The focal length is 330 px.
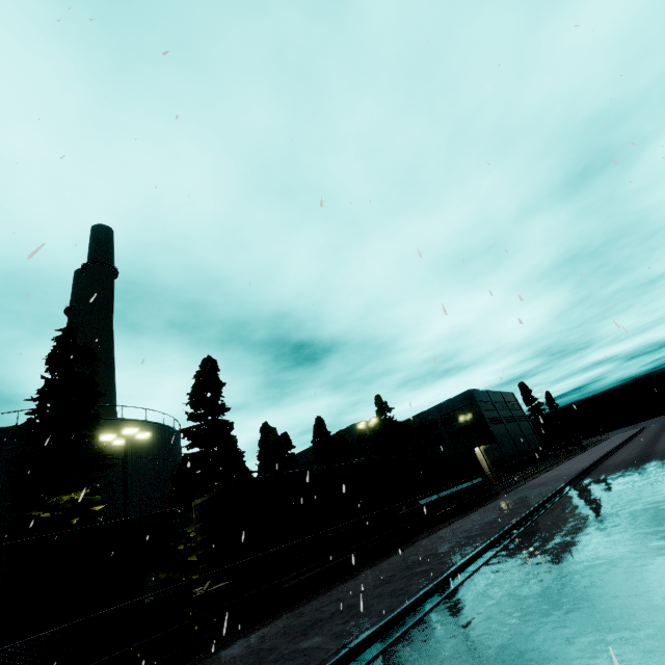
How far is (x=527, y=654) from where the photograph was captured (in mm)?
5395

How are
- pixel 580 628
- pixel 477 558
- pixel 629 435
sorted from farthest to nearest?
1. pixel 629 435
2. pixel 477 558
3. pixel 580 628

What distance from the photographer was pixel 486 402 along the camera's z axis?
6431 cm

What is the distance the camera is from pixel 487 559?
11.3 m

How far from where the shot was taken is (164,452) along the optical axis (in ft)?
94.5

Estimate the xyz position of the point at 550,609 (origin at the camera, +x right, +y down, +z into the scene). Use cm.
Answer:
(433, 551, 661)

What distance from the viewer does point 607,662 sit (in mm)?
4609

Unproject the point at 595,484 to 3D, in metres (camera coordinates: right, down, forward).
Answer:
(15.63, 9.03, 19.73)

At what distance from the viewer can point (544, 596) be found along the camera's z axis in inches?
285

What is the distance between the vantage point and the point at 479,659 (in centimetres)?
569

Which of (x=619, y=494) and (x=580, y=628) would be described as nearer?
(x=580, y=628)

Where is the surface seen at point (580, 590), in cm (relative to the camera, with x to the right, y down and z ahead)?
(521, 543, 699)

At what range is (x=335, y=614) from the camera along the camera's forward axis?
9.87m

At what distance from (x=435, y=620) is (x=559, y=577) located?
10.4 ft

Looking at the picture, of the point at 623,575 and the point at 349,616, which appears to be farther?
the point at 349,616

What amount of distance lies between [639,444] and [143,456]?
50344 millimetres

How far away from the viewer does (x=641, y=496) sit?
13375 mm

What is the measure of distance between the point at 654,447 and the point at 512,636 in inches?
1356

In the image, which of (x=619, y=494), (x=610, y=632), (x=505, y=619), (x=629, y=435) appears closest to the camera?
(x=610, y=632)

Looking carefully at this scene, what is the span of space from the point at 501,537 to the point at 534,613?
769 centimetres

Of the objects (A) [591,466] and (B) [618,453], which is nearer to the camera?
(A) [591,466]

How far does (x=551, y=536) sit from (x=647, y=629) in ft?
25.8

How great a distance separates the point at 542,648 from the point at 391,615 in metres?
3.88
